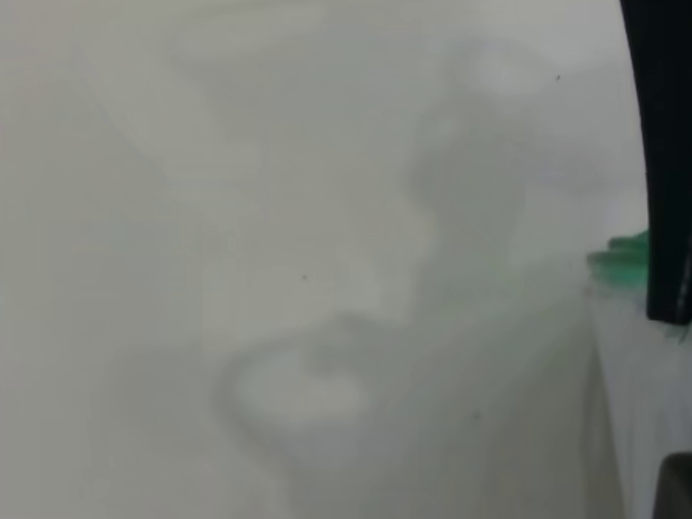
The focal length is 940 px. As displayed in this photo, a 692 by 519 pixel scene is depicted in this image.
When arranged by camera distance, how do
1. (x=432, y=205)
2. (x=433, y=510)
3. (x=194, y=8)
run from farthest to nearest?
1. (x=194, y=8)
2. (x=432, y=205)
3. (x=433, y=510)

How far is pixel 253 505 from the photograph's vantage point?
29.2 centimetres

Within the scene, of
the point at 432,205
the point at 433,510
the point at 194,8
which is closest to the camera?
the point at 433,510

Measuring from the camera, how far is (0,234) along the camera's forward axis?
1.243 feet

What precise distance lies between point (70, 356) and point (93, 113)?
0.14 meters

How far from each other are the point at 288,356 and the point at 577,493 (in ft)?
0.36

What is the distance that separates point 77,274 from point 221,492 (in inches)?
4.48

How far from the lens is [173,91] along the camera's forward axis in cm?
43.9

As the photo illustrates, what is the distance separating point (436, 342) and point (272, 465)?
7.5 centimetres

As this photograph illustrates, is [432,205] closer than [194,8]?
Yes

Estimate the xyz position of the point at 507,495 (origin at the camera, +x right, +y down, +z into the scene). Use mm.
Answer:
(51, 74, 292)

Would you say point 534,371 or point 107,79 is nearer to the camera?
point 534,371

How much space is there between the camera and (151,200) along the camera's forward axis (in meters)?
0.39

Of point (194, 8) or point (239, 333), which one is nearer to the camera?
point (239, 333)

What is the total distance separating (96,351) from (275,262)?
74 mm

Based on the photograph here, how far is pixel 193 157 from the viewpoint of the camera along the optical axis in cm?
40.8

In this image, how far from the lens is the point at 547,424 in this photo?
0.31 m

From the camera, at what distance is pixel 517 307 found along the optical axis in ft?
1.13

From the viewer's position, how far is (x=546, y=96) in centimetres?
43.0

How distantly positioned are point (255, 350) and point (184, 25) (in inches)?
8.13

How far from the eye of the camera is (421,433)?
0.31 meters

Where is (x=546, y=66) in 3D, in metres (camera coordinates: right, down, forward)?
(0.094, -0.090, 0.444)

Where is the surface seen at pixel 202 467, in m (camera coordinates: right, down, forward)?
(-0.046, 0.067, 0.303)
